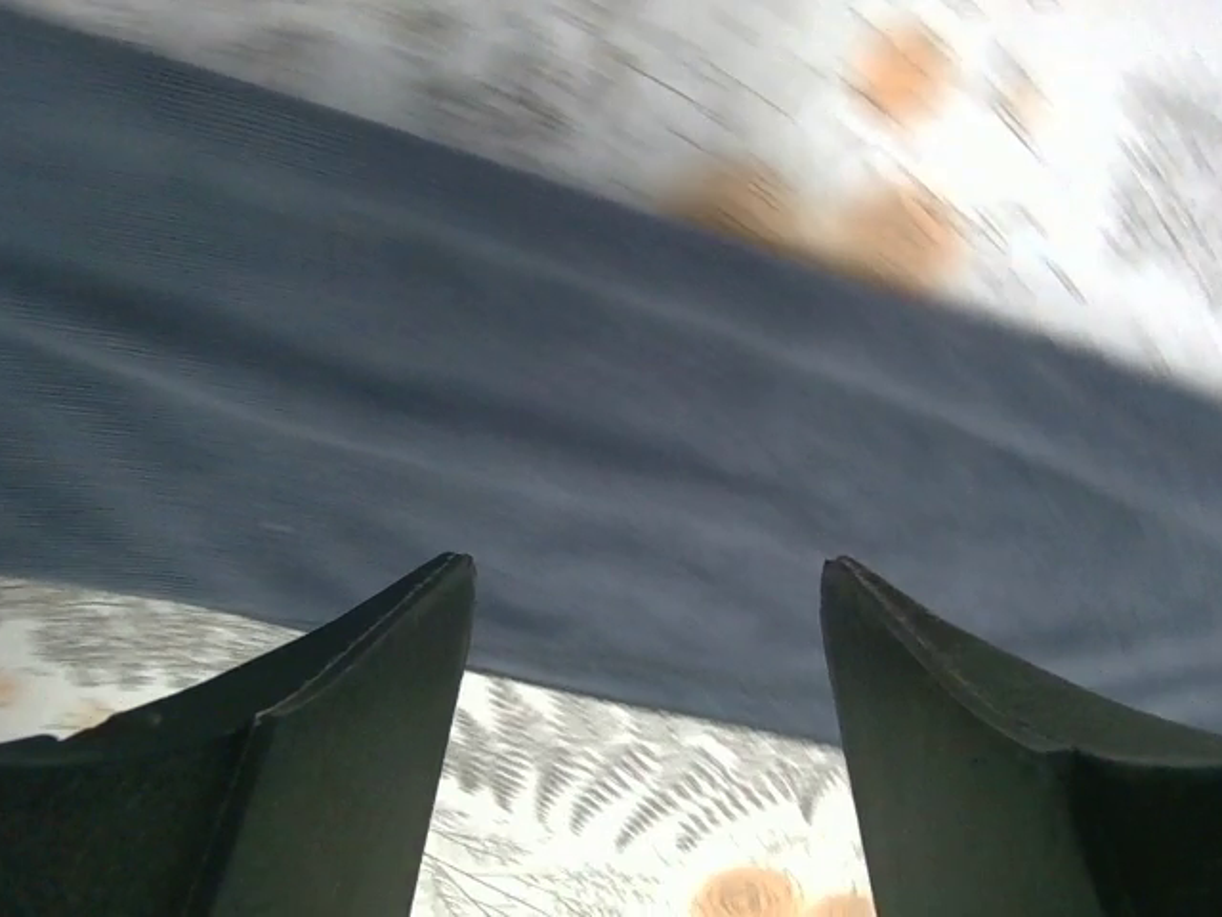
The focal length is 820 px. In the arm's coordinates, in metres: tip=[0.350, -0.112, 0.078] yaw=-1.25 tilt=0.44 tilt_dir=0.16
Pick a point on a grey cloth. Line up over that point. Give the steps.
Grey cloth: at (266, 354)
Spot straight below the gripper: (630, 422)
Offset right in the image ≈ -0.089 m
Offset up in the image ≈ 0.020 m
Image right, in the arm's axes = (cos(yaw), sin(yaw)) = (cos(-1.25), sin(-1.25)) = (0.315, -0.949)
Image up, in the arm's axes = (-sin(yaw), cos(yaw)) = (0.949, 0.315)
Move = offset right * image right + offset up * image up = -0.089 * (0.315, -0.949) + 0.020 * (0.949, 0.315) = (-0.009, 0.091) m
Target = tip + move = (0.350, -0.112) + (-0.009, 0.091) = (0.341, -0.021) m
Length of the move = sqrt((-0.009)^2 + 0.091^2) = 0.091 m
Lined up before the move (within 0.02 m)? 0.091 >= 0.02, so no
